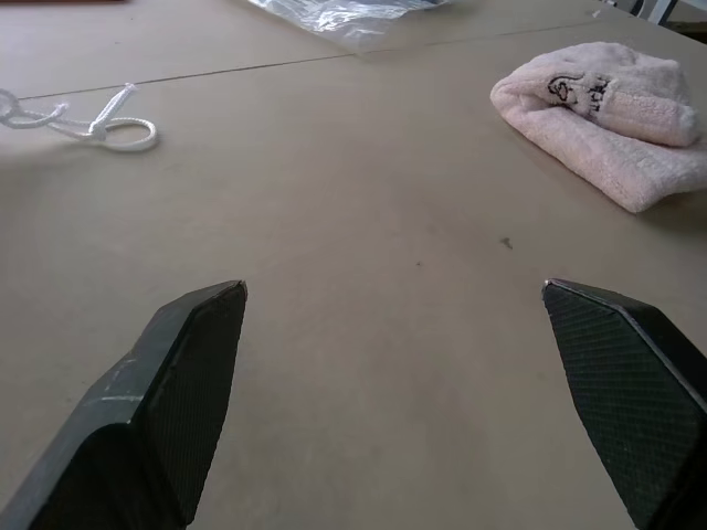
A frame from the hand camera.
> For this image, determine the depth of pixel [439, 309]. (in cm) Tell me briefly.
By my estimate, pixel [439, 309] is 17.0 cm from the camera.
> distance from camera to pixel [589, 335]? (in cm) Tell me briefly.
Pixel [589, 335] is at a depth of 8.3 cm.
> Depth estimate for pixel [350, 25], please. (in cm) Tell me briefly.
The depth at pixel [350, 25] is 36.7 cm.
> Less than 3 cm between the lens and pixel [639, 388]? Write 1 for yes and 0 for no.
0
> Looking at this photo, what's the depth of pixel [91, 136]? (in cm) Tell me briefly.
Pixel [91, 136] is at a depth of 21.0 cm.
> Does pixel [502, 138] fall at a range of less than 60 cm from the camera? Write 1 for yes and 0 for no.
1
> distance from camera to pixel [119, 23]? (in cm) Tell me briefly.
The distance between the lens and pixel [119, 23] is 31.2 cm.
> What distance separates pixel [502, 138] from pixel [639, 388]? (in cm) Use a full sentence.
A string stretched from pixel [502, 138] to pixel [639, 388] would measure 24.2 cm.
